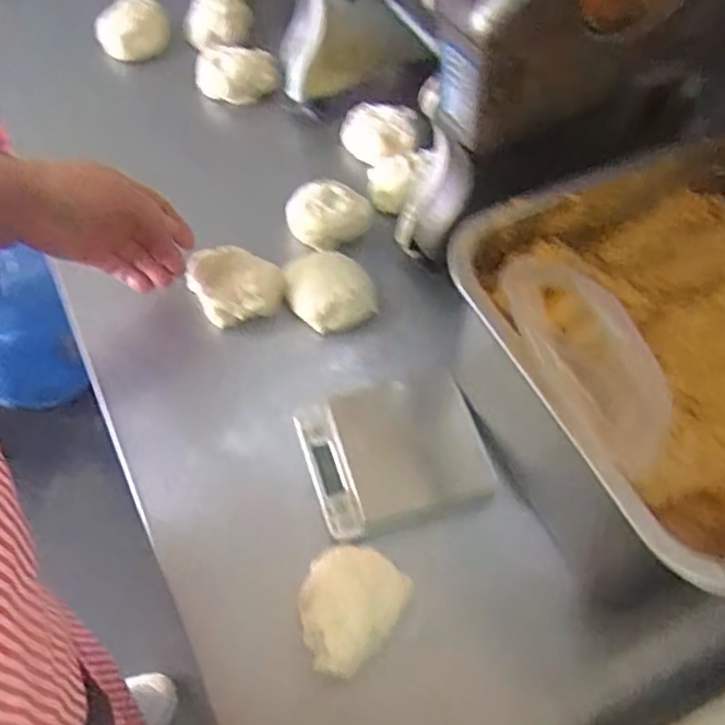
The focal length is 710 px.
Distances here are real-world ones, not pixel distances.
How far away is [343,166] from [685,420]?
0.40m

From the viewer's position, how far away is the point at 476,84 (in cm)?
41.4

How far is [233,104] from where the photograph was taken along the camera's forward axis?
715mm

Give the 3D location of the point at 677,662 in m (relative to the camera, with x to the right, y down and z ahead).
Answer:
(0.207, 0.197, 0.482)

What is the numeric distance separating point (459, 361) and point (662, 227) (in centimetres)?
18.2

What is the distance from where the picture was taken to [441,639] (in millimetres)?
560

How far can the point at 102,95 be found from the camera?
102.5 centimetres

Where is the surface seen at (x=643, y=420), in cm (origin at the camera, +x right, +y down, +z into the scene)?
(12.3, 2.5, 31.6)

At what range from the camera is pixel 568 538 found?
49.9 cm

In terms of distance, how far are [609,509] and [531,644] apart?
5.13 inches

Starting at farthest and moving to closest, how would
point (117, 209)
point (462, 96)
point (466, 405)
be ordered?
1. point (466, 405)
2. point (117, 209)
3. point (462, 96)

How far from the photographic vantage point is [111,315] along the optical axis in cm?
60.1

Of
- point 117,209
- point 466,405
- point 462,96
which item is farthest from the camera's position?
point 466,405

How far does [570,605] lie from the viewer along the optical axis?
20.04 inches

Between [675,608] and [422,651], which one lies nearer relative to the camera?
[675,608]

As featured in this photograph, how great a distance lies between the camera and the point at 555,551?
0.51 metres

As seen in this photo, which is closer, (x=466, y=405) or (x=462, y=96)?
(x=462, y=96)

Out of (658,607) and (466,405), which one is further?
(466,405)

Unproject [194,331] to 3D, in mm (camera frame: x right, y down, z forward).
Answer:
(-142, -27, 600)

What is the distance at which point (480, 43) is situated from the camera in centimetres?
39.8

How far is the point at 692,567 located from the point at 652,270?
0.825 ft

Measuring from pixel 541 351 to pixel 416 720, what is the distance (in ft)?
1.19

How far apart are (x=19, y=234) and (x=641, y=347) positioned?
40.9 cm
